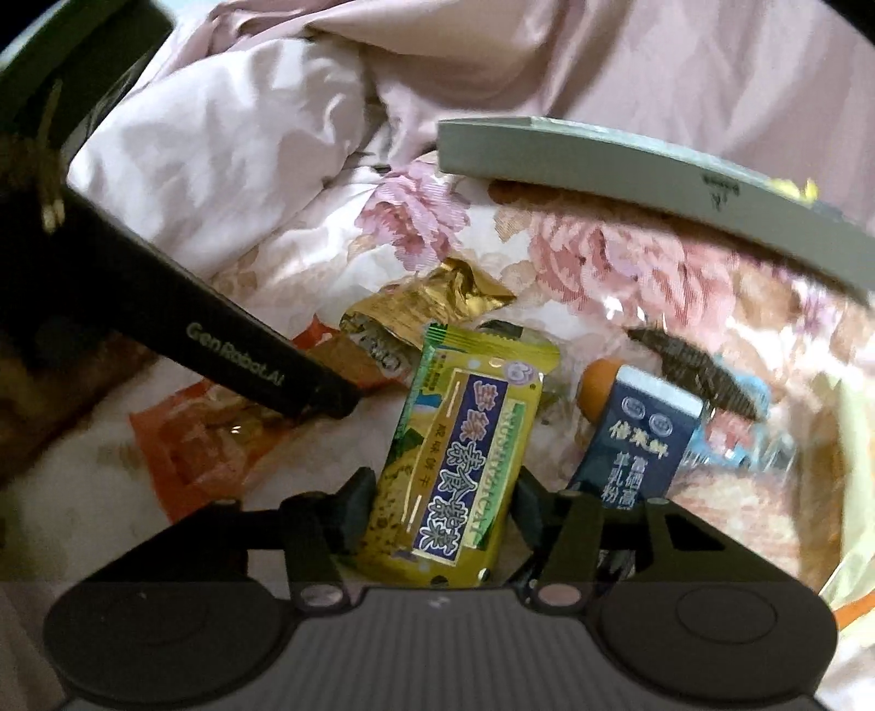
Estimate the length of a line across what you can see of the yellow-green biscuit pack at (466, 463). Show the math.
True span ≈ 3.7 cm
Endpoints: (394, 442), (516, 478)
Apparent span = √((516 - 394)² + (478 - 442)²) = 127 px
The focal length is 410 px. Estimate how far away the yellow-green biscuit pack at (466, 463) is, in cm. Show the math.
Distance from the camera = focal length · true span / apparent span = 410 · 3.7 / 127 = 11.9 cm
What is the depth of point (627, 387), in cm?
14.3
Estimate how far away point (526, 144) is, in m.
0.188
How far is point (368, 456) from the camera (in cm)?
15.8
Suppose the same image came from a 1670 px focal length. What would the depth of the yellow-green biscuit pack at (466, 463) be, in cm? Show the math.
Distance from the camera = focal length · true span / apparent span = 1670 · 3.7 / 127 = 48.7 cm
